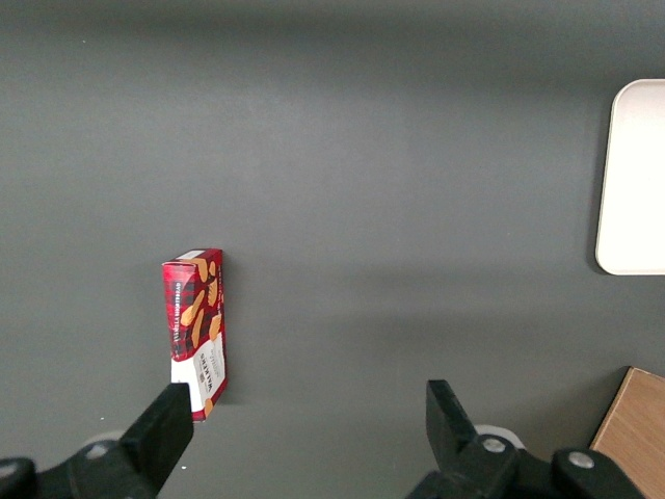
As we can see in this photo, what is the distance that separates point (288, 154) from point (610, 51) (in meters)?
0.432

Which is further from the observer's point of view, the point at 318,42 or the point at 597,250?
the point at 597,250

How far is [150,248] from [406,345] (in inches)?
14.78

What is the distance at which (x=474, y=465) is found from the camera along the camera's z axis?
90mm

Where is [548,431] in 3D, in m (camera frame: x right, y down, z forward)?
(0.315, 0.262, 0.594)

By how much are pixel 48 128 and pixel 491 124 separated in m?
0.573

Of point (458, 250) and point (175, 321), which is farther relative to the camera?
point (458, 250)

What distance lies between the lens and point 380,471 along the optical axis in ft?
1.965

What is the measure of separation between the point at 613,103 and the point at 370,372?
0.482 metres

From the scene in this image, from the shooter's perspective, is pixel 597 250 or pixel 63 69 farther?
pixel 597 250

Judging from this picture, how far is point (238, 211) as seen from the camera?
0.534 meters

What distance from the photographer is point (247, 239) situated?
1.772 ft

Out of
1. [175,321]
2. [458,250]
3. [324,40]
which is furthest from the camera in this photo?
[458,250]

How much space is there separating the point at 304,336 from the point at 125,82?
15.93 inches

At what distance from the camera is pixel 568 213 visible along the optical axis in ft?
1.778

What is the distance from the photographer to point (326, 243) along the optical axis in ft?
1.782

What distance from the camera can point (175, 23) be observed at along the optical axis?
1.635ft

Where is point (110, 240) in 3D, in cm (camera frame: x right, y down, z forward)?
(-30.1, -1.9, 53.7)

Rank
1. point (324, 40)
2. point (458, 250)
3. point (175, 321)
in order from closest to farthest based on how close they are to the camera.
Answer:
point (175, 321) < point (324, 40) < point (458, 250)

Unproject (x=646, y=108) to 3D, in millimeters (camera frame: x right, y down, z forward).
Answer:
(404, -190, 521)

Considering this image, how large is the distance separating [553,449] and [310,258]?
49.0cm

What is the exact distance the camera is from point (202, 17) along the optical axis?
497 mm

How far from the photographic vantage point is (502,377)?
576 millimetres
